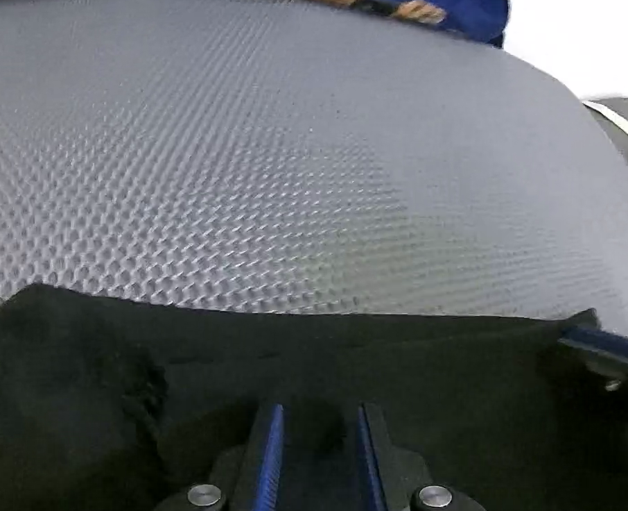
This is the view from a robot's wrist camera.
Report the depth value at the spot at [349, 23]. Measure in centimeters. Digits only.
31.6
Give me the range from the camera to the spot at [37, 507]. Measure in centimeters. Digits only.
7.9
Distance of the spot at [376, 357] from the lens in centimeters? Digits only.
14.6
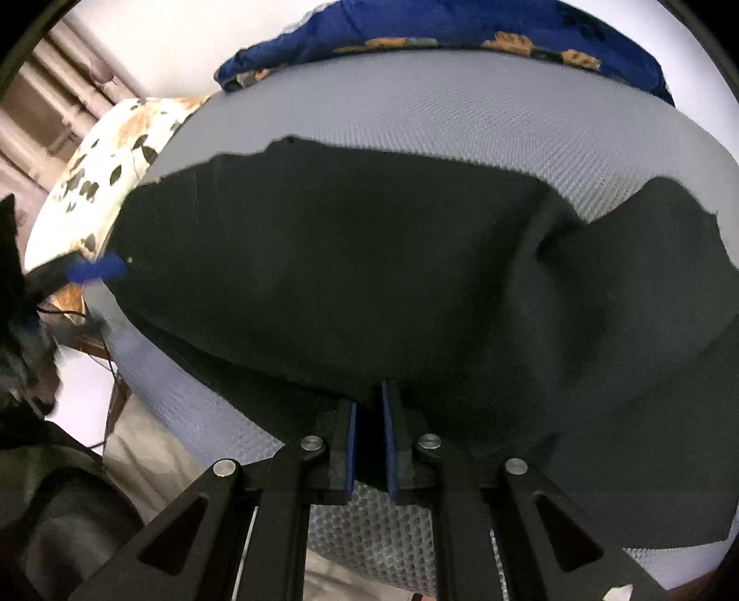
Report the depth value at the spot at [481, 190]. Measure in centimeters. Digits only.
15.3
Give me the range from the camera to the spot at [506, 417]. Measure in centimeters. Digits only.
11.3
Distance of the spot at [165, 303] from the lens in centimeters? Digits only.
20.0
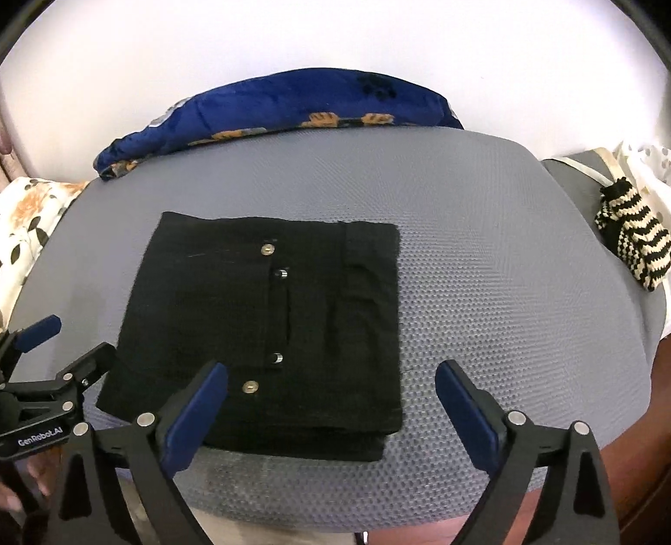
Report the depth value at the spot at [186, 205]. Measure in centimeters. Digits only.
34.2
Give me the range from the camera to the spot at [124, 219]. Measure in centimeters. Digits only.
34.5
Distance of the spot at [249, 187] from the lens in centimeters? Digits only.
35.0
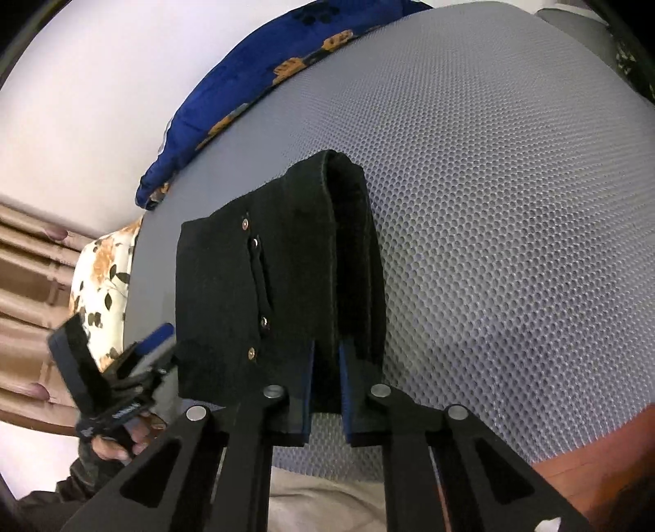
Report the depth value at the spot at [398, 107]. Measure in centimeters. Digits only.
20.4
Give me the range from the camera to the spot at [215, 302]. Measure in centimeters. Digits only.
19.3
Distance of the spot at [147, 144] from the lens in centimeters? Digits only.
51.5
